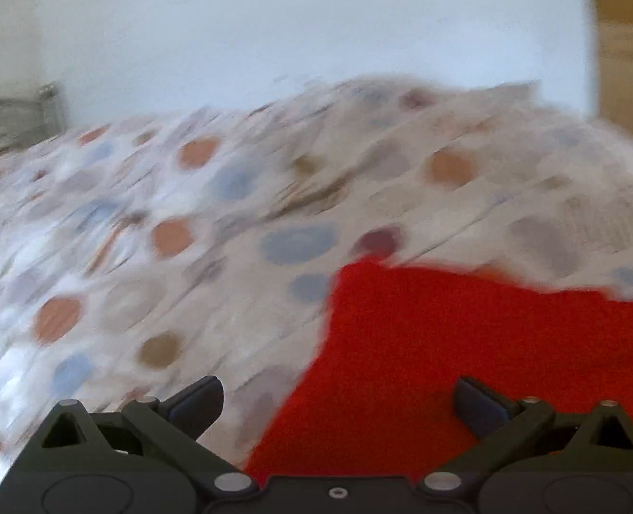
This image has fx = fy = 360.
Prompt: Let me know the depth of the spotted quilt at (191, 250).
Response: 33 cm

Prompt: Compared to the spot at pixel (82, 253), how much farther from the lens is the white wall at (311, 26)?
Response: 75 cm

Prompt: For this image, determine the depth of the spot at pixel (56, 148).
Response: 53 cm

